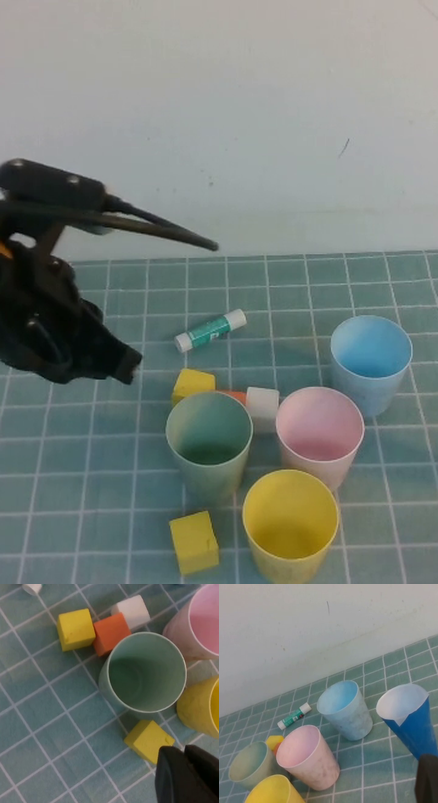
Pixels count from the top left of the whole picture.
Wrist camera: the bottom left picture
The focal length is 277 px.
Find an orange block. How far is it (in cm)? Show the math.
Location: (112, 627)
Edge pixels: (94, 641), (127, 625)
Apparent size = sqrt((127 - 94)^2 + (641 - 625)^2) = 37 px
Physical size ≈ 4.0 cm
Distance from the camera = focal length * physical size / apparent size = 277 * 4.0 / 37 = 29.9 cm
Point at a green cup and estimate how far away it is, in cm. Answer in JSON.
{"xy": [143, 673], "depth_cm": 33.2}
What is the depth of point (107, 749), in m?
0.331
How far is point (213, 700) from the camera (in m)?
0.313
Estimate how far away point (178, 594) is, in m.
0.361
